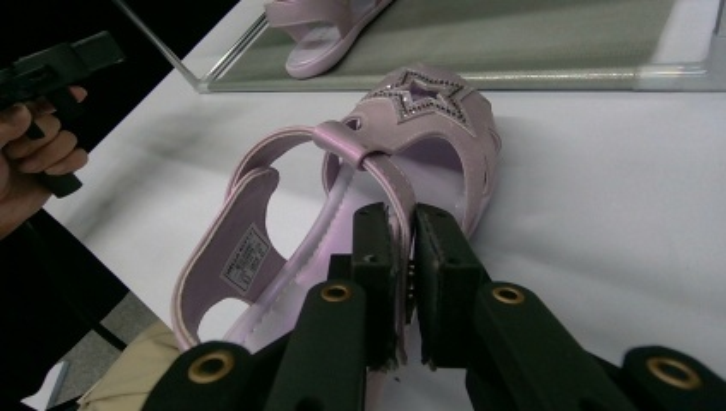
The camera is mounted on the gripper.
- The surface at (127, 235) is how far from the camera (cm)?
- 33.9 centimetres
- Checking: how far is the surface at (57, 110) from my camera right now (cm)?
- 31.1 centimetres
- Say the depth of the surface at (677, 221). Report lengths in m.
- 0.135 metres
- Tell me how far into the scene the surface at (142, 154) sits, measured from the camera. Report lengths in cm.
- 43.7 centimetres
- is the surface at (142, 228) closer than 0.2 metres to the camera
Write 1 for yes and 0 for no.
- 0
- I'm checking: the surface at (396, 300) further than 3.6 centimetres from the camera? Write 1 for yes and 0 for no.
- 1
